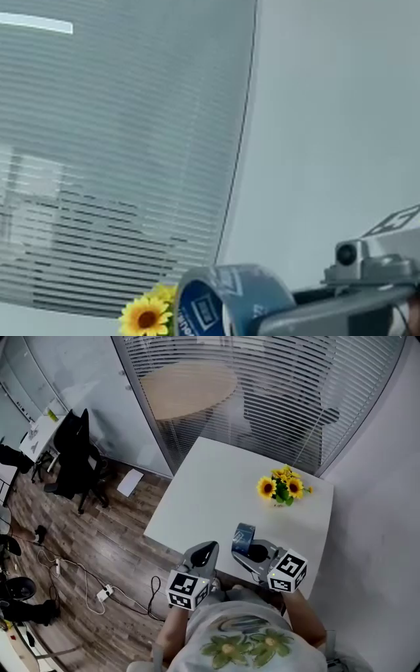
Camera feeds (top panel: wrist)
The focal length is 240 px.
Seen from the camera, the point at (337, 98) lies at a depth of 68.4 cm.
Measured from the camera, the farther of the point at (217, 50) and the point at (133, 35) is the point at (217, 50).
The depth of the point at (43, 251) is 46.9 cm.
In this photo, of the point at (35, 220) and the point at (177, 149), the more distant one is the point at (177, 149).
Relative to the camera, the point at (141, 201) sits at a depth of 61.2 cm.
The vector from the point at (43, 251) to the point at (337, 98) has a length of 89.5 cm.
